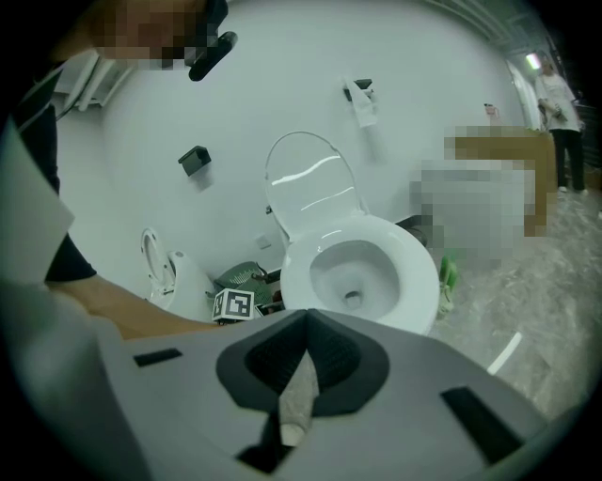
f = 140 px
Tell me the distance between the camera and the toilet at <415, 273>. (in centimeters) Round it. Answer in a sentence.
The camera depth at the toilet at <415, 273> is 21 centimeters.
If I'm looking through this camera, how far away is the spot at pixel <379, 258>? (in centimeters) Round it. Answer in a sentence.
From the viewpoint of this photo, the spot at pixel <379, 258> is 40 centimeters away.
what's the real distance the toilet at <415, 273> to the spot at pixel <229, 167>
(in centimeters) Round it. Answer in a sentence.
The toilet at <415, 273> and the spot at pixel <229, 167> are 105 centimeters apart.
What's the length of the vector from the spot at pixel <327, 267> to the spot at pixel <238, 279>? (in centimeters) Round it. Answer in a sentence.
The spot at pixel <327, 267> and the spot at pixel <238, 279> sit about 70 centimeters from each other.
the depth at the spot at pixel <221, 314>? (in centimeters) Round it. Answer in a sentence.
Relative to the camera, the spot at pixel <221, 314> sits at a depth of 24 centimeters.
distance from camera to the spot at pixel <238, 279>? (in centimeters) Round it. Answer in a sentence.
Along the camera's viewing axis, the spot at pixel <238, 279> is 92 centimeters out.
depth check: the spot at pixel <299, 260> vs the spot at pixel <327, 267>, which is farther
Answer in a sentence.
Out of the spot at pixel <299, 260> and the spot at pixel <327, 267>, the one further from the camera is the spot at pixel <327, 267>.
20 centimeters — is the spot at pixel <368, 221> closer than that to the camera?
No
